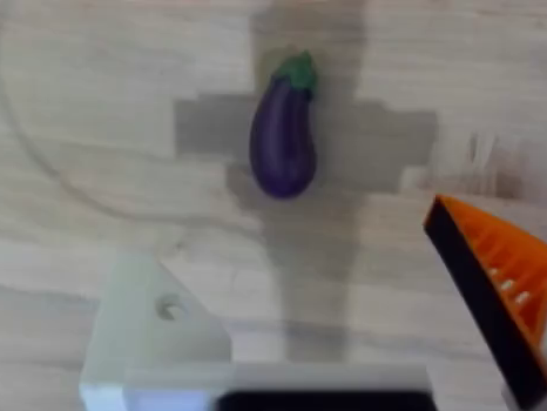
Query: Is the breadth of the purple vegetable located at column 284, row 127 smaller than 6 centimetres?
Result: yes
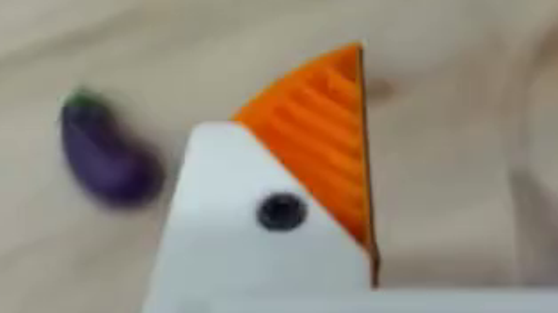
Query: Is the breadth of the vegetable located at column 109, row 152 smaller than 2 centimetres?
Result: no
